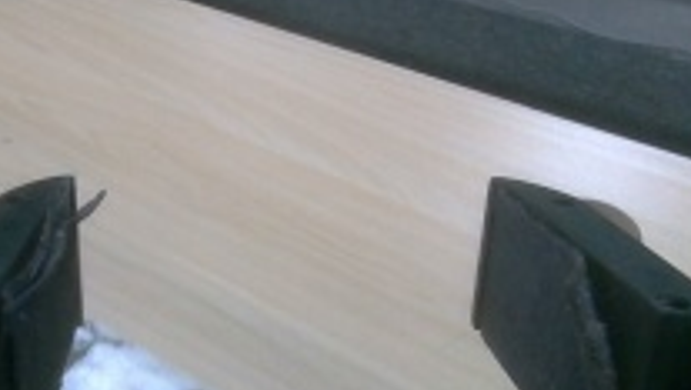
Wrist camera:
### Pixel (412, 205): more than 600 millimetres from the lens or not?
nope

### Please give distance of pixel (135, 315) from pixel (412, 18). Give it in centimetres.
142 centimetres

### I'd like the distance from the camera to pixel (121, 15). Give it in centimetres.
58 centimetres

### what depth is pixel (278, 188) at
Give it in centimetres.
45 centimetres

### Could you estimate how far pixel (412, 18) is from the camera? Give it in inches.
67 inches

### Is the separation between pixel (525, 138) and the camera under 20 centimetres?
nope

